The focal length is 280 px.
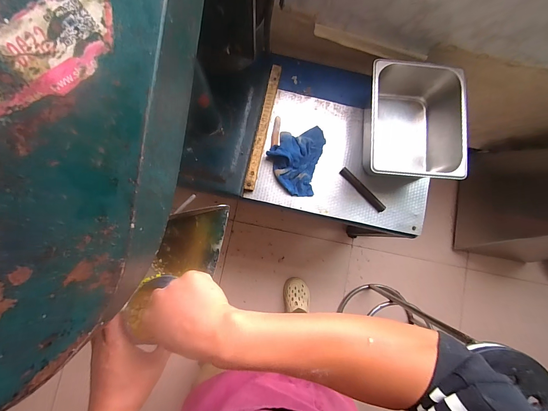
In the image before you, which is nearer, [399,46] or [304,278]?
[399,46]

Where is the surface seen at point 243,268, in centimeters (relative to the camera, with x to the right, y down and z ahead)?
(-15.0, 30.9, 135.6)

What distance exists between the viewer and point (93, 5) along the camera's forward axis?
0.630 feet

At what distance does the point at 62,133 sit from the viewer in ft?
0.60

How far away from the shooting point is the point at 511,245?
4.436 feet

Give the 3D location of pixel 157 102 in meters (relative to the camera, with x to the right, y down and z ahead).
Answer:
(-0.084, -0.074, 0.198)

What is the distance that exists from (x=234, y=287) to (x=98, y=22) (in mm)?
1270

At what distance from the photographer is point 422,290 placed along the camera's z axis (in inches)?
52.32

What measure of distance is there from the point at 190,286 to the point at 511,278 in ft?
5.71

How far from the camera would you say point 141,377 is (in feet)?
1.09

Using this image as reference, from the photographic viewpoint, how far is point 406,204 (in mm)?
879

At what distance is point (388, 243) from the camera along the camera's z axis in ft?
4.65

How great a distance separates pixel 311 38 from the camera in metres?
0.86

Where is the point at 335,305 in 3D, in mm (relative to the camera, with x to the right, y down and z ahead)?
(291, 473, 1301)

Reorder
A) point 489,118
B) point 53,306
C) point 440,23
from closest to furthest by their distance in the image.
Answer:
point 53,306 < point 440,23 < point 489,118

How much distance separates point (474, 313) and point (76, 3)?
186.9cm

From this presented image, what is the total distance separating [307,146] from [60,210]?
0.76 meters

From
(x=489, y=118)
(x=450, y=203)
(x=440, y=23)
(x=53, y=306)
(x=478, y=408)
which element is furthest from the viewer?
(x=450, y=203)

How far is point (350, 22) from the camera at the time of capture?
2.668 feet

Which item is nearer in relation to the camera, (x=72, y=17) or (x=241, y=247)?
(x=72, y=17)

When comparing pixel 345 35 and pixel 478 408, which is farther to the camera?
pixel 345 35

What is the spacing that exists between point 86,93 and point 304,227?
1.21 m
